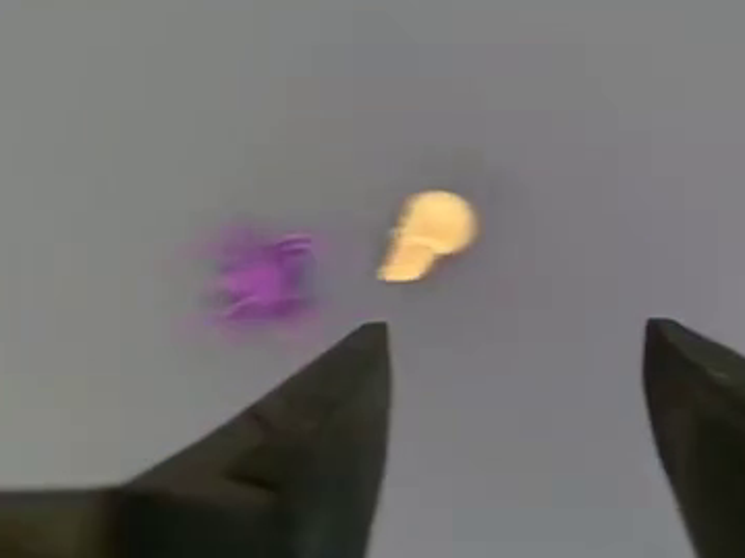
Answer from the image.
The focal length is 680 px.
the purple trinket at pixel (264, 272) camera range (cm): 16
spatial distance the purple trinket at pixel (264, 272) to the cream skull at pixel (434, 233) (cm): 4
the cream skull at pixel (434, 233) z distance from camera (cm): 16
